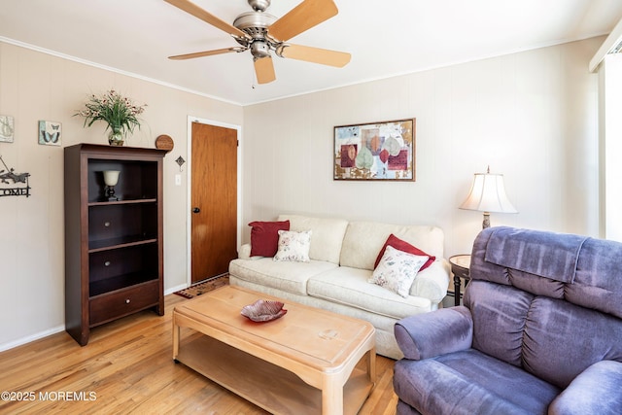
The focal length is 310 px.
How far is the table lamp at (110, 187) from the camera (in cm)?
280.7
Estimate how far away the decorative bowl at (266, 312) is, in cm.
208.2
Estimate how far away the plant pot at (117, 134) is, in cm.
271.5
